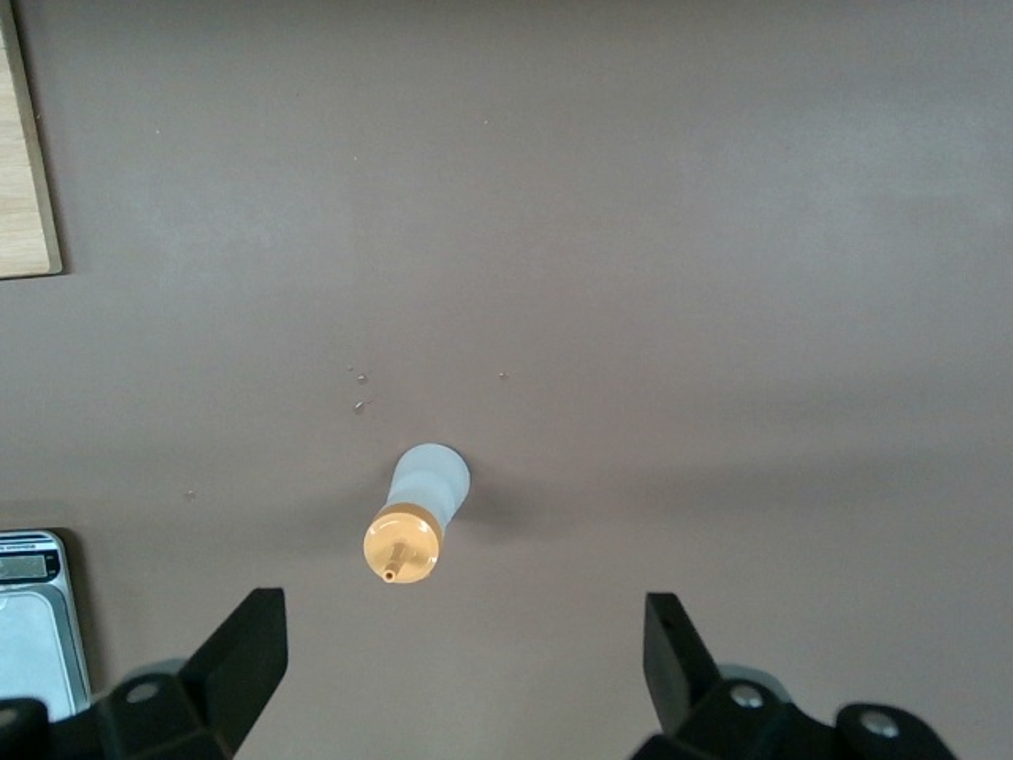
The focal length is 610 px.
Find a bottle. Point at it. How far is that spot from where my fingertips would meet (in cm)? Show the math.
Where the fingertips would meet: at (470, 605), depth ~ 16.4 cm
Bottle: at (431, 483), depth ~ 49.2 cm
Ahead = object depth - fingertip depth = 49.2 - 16.4 = 32.8 cm
Right of the fingertips ~ -5.3 cm
Down from the fingertips ~ 2.1 cm
Total distance = sqrt(ahead**2 + right**2 + down**2) = sqrt(32.8**2 + (-5.3)**2 + 2.1**2) = 33.3 cm
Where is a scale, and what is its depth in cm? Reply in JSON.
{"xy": [40, 637], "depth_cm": 57.9}
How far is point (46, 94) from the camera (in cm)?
53.4
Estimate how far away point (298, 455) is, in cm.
58.1
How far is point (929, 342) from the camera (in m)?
0.55
